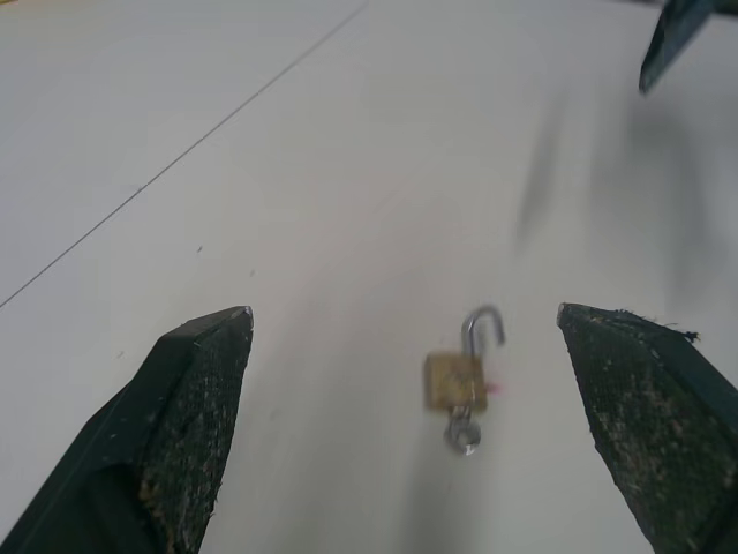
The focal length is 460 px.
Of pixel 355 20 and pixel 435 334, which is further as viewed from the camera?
pixel 355 20

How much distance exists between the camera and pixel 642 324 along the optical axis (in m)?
0.081

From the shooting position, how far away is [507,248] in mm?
242

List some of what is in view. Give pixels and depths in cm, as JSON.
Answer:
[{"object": "thin silvery shackle", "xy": [483, 327], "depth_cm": 21.0}, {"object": "key", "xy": [464, 435], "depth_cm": 17.9}, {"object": "brass padlock", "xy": [454, 381], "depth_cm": 19.3}]

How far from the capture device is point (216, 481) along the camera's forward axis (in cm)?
7.8

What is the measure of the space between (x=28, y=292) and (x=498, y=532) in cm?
23.2

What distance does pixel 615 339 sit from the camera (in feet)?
0.263

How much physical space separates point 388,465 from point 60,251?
198 millimetres

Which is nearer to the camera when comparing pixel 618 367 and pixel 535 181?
pixel 618 367

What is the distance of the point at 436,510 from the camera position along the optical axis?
6.38 inches

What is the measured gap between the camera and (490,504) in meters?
0.163

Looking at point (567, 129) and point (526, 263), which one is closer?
point (526, 263)

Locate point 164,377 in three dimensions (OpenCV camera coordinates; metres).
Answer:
(-0.030, 0.015, 0.067)

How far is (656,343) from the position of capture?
7.3 cm

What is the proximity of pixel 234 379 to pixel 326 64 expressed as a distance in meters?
0.336

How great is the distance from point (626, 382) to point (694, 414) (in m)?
0.015

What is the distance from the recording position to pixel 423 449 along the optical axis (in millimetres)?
176

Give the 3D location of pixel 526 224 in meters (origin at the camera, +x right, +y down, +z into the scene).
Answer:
(0.088, -0.030, 0.254)
